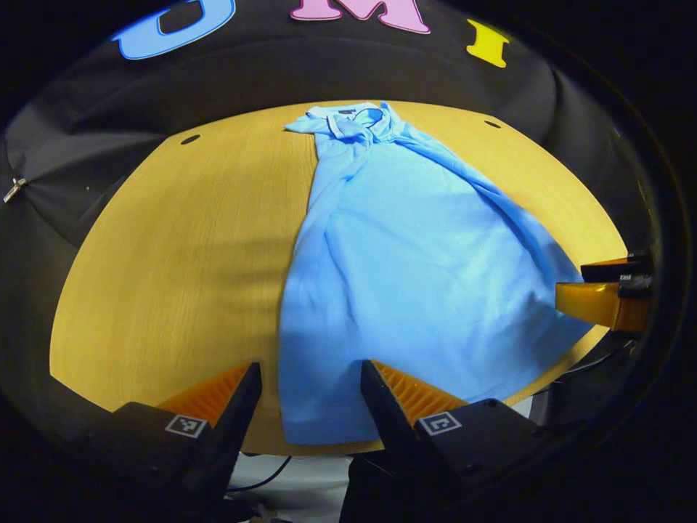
Find the distance between the surface at (385, 140) and the camera. Report lengths in inches. Round it. 12
Find the distance between the light blue polo shirt near (412, 254) and the camera. Report lengths in inches. Round it. 7
Find the distance between the wooden table near (186, 240) and the camera. Report lengths in inches. Round it. 8
